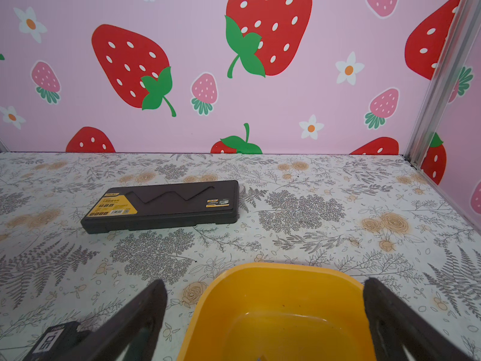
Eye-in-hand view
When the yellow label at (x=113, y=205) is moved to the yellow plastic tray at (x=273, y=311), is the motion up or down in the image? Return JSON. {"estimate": "down"}
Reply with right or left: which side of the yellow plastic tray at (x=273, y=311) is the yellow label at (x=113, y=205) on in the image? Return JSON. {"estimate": "left"}
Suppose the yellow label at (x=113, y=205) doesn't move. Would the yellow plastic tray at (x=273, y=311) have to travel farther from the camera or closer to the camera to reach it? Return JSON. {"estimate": "farther"}
